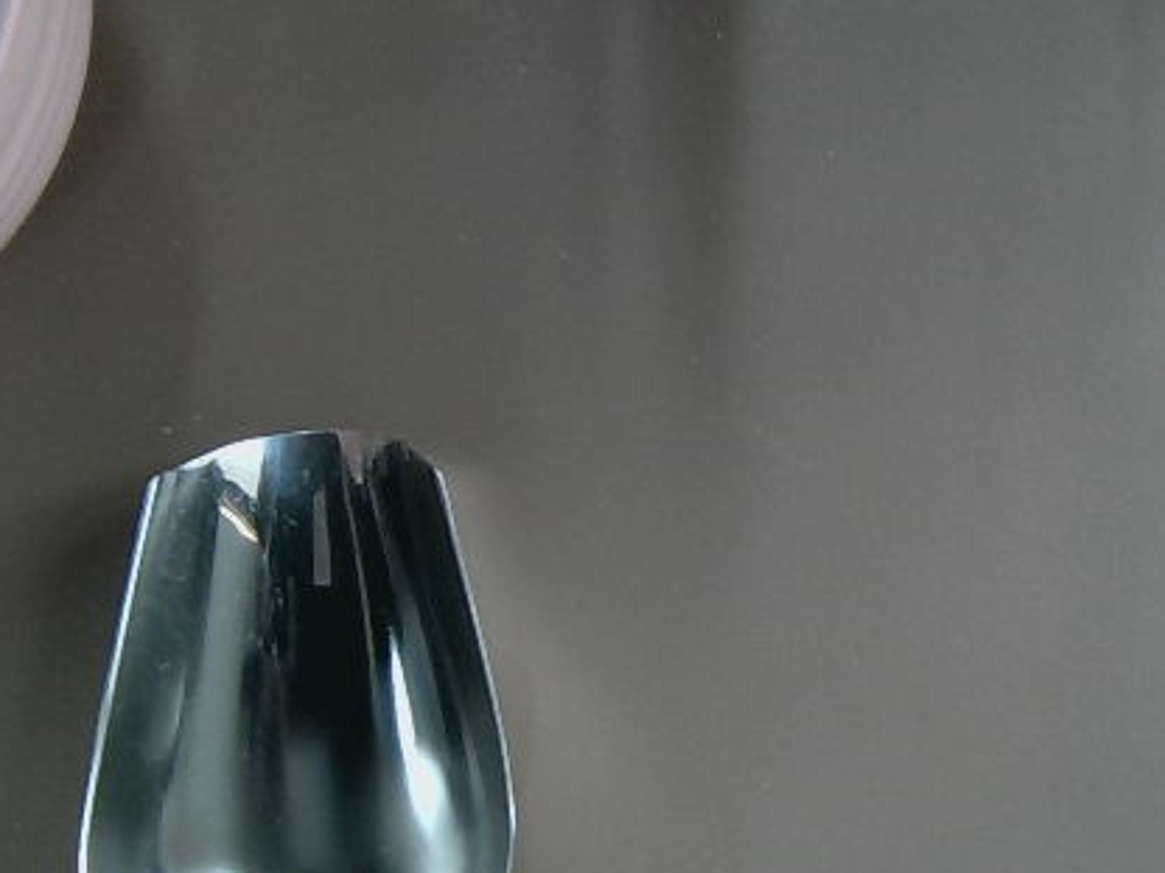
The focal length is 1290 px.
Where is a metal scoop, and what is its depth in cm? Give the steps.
Location: (298, 804)
Endpoints: (88, 793), (511, 858)
Size in pixels = √((511 − 88)² + (858 − 793)²) = 428 px
Real size ≈ 9.8 cm
Distance from the camera = focal length × real size ÷ size in pixels = 1290 × 9.8 ÷ 428 = 29.5 cm
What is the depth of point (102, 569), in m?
0.33
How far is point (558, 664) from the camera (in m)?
0.34
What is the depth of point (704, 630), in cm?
33.7
